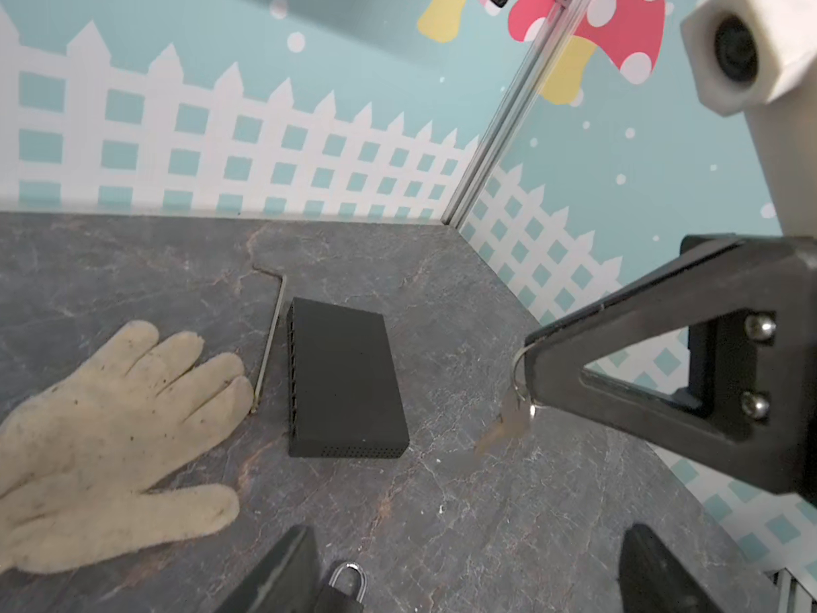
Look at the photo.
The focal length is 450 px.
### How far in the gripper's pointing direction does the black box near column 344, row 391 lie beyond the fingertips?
272 mm.

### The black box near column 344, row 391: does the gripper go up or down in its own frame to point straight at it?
Down.

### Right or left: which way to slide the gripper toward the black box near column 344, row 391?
Left.

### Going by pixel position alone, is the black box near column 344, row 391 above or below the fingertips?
Above.

